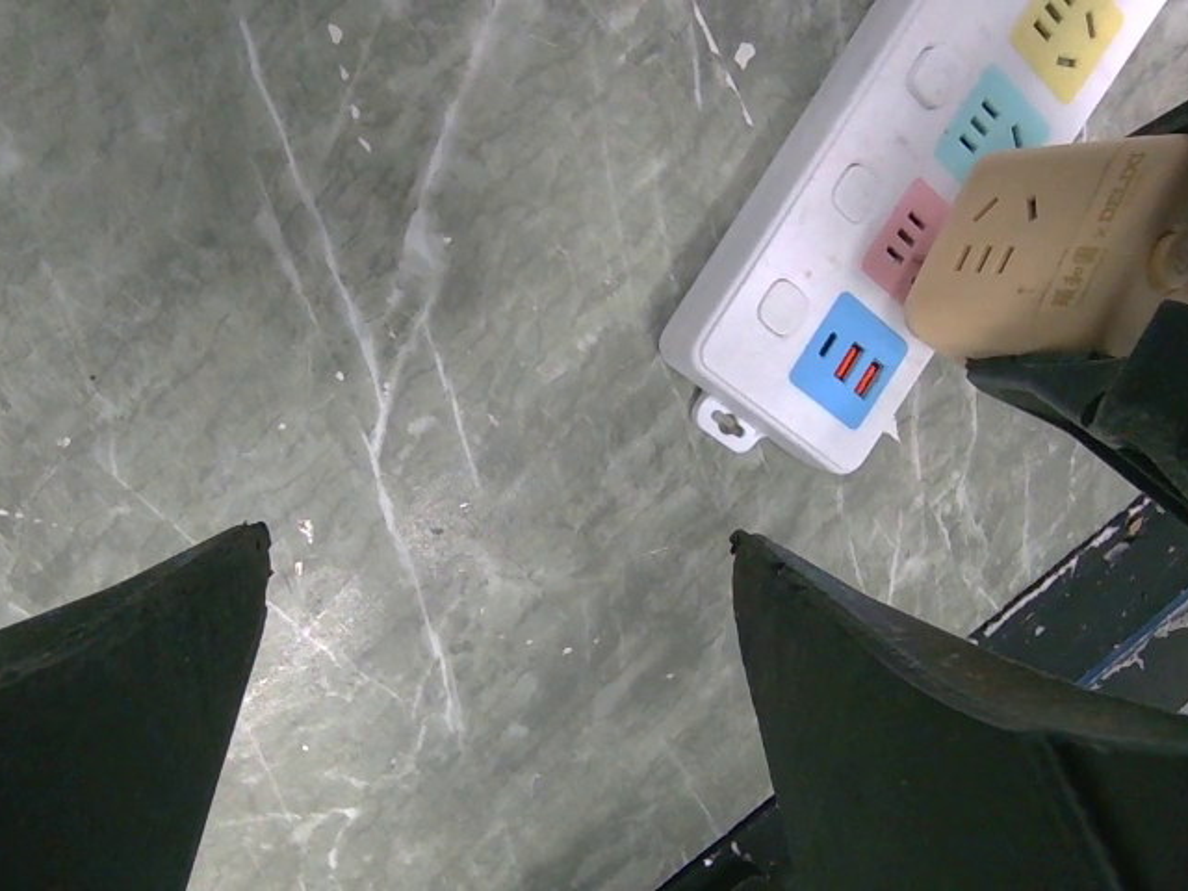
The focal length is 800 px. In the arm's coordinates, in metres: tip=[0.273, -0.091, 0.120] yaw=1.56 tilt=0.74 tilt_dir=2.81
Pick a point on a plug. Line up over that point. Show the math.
Plug: pixel (1097, 231)
Where the gripper would land: (413, 440)
Gap right in the image ≈ 0.145 m
Gap up in the image ≈ 0.062 m
Image right, in the arm's axes = (cos(yaw), sin(yaw)) = (cos(1.56), sin(1.56)) = (0.011, 1.000)
Image up, in the arm's axes = (-sin(yaw), cos(yaw)) = (-1.000, 0.011)
Move = gap right · image right + gap up · image up = 0.145 · (0.011, 1.000) + 0.062 · (-1.000, 0.011) = (-0.060, 0.146) m
New position = tip + move = (0.273, -0.091) + (-0.060, 0.146) = (0.213, 0.055) m
Distance to move = √((-0.060)² + 0.146²) = 0.158 m
Already lined up (within 0.02 m)? 0.158 ≥ 0.02, so no
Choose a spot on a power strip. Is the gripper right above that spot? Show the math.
Power strip: pixel (962, 82)
Where the gripper would land: (413, 440)
Gap right in the image ≈ 0.167 m
Gap up in the image ≈ 0.113 m
Image right, in the arm's axes = (cos(yaw), sin(yaw)) = (cos(1.56), sin(1.56)) = (0.011, 1.000)
Image up, in the arm's axes = (-sin(yaw), cos(yaw)) = (-1.000, 0.011)
Move = gap right · image right + gap up · image up = 0.167 · (0.011, 1.000) + 0.113 · (-1.000, 0.011) = (-0.111, 0.168) m
New position = tip + move = (0.273, -0.091) + (-0.111, 0.168) = (0.162, 0.077) m
Distance to move = √((-0.111)² + 0.168²) = 0.201 m
Lined up (within 0.02 m)? 0.201 ≥ 0.02, so no
